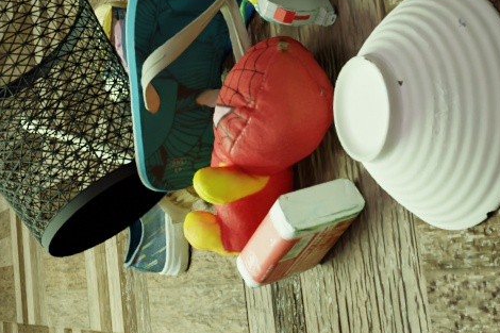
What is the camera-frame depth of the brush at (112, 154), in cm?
117.2
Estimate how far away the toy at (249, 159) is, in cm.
86.9
